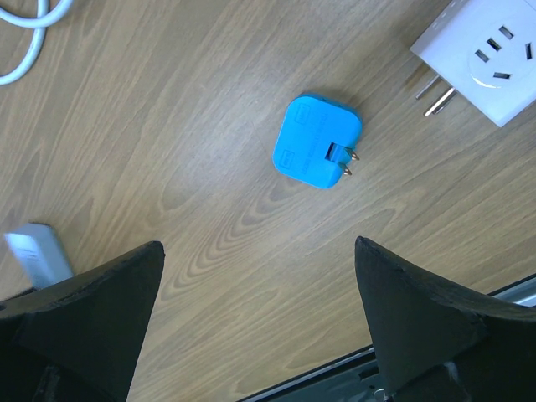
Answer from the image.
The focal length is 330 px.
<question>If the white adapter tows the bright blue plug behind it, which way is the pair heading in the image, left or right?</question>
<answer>Right</answer>
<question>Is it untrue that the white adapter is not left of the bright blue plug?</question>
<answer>No</answer>
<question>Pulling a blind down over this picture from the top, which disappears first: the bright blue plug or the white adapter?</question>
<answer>The white adapter</answer>
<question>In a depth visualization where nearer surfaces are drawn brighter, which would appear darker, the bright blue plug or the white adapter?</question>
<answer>The bright blue plug</answer>
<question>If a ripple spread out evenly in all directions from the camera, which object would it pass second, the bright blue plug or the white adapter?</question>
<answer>The bright blue plug</answer>
